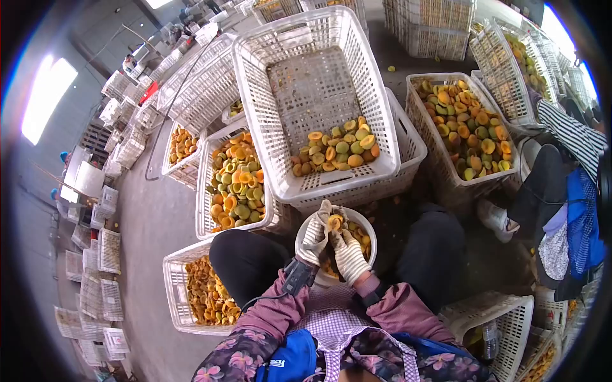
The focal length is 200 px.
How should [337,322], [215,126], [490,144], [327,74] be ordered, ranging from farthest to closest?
1. [215,126]
2. [327,74]
3. [490,144]
4. [337,322]

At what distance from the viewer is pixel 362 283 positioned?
34.6 cm

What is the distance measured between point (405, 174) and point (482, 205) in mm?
395

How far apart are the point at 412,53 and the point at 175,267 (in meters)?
1.968

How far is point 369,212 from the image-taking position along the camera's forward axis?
31.39 inches

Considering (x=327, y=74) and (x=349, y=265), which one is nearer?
(x=349, y=265)

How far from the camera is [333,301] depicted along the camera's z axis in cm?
39.4

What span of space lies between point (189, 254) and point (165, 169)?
0.578 m

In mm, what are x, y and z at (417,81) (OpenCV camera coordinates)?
(437, -486, 643)

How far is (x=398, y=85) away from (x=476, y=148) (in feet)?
2.428

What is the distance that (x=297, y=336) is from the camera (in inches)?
10.86

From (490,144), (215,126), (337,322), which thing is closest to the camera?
(337,322)

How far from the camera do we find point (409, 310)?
0.295 meters

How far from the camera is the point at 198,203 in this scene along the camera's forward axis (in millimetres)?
721

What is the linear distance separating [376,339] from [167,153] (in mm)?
1337

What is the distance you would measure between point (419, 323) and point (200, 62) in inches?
56.52

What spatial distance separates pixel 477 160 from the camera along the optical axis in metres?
0.467

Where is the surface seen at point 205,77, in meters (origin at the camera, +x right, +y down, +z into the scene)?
(-0.496, -0.539, 0.664)

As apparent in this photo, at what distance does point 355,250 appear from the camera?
1.246ft

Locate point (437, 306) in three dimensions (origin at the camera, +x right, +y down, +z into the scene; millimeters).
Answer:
(319, 287, 372)

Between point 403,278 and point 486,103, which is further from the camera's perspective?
point 486,103

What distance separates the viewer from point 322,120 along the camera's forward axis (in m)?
0.721
